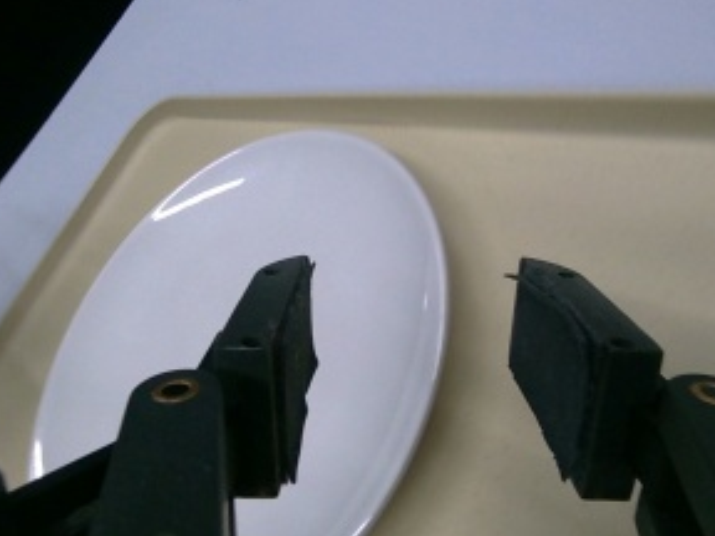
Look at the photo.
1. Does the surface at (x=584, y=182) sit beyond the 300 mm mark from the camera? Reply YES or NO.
NO
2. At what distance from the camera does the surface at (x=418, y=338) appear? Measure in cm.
17.9 cm
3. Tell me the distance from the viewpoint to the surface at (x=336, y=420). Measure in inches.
7.1 in
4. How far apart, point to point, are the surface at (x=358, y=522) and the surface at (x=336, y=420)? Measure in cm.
3.4 cm
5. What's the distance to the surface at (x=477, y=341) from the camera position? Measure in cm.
16.7 cm
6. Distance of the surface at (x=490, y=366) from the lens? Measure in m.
0.161 m
